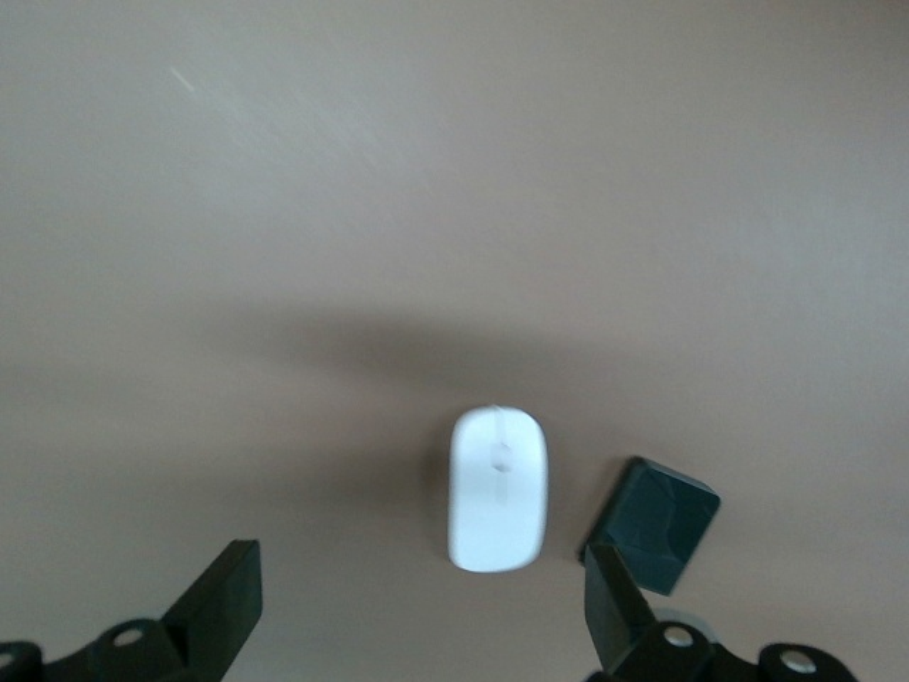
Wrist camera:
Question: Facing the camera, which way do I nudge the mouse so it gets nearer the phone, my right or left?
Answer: left

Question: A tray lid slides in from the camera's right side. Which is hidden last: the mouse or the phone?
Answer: the mouse

